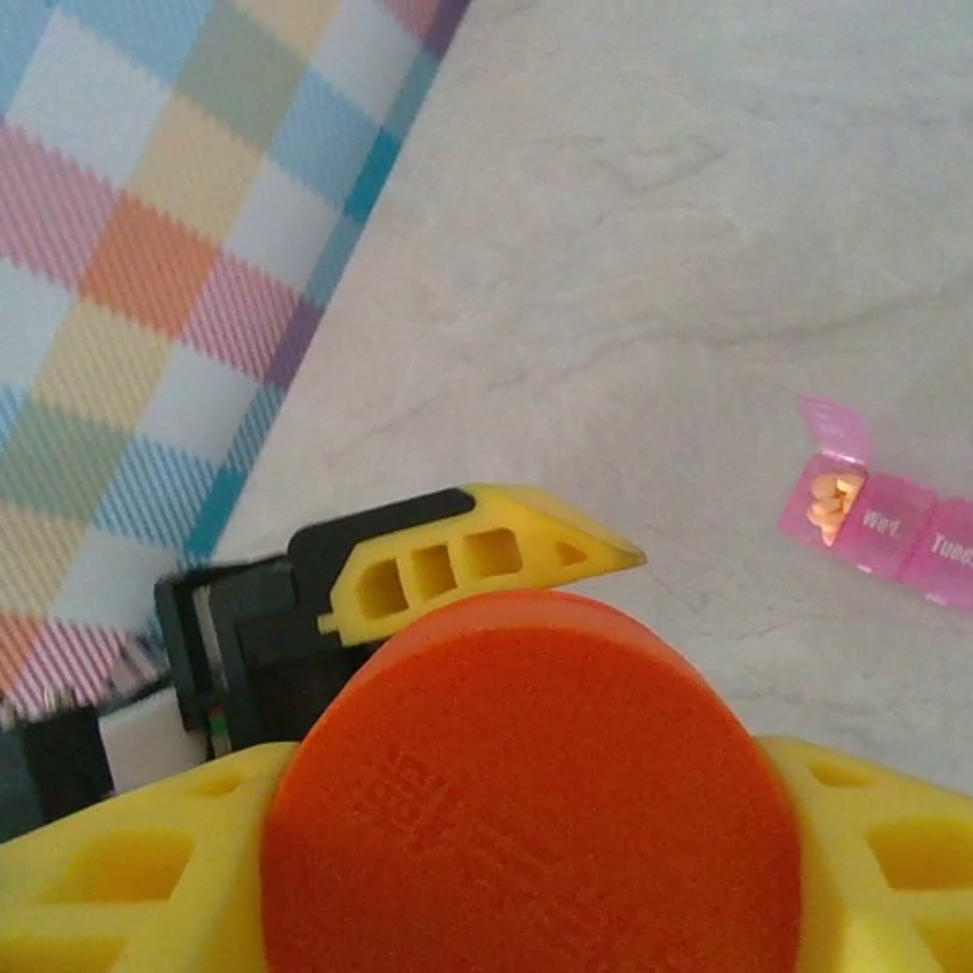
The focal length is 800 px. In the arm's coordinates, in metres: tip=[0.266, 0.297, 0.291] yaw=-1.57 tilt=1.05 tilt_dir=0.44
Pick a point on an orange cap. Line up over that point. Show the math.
Orange cap: at (526, 811)
Where the gripper would land: (510, 789)
Gap right in the image ≈ 0.017 m
Gap up in the image ≈ -0.004 m
Image right, in the arm's axes = (cos(yaw), sin(yaw)) = (cos(-1.57), sin(-1.57)) = (0.001, -1.000)
Image up, in the arm's axes = (-sin(yaw), cos(yaw)) = (1.000, 0.001)
Move = gap right × image right + gap up × image up = 0.017 × (0.001, -1.000) + (-0.004) × (1.000, 0.001) = (-0.004, -0.017) m
New position = tip + move = (0.266, 0.297) + (-0.004, -0.017) = (0.262, 0.280) m
Length of the move = √((-0.004)² + (-0.017)²) = 0.017 m
Lined up already (within 0.02 m)? 0.017 < 0.02, so yes
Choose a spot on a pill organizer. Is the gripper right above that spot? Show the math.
Pill organizer: at (961, 552)
Where the gripper would land: (510, 789)
Gap right in the image ≈ 0.029 m
Gap up in the image ≈ 0.099 m
Image right, in the arm's axes = (cos(yaw), sin(yaw)) = (cos(-1.57), sin(-1.57)) = (0.001, -1.000)
Image up, in the arm's axes = (-sin(yaw), cos(yaw)) = (1.000, 0.001)
Move = gap right × image right + gap up × image up = 0.029 × (0.001, -1.000) + 0.099 × (1.000, 0.001) = (0.099, -0.029) m
New position = tip + move = (0.266, 0.297) + (0.099, -0.029) = (0.365, 0.268) m
Length of the move = √(0.099² + (-0.029)²) = 0.103 m
Lined up (within 0.02 m)? 0.103 ≥ 0.02, so no
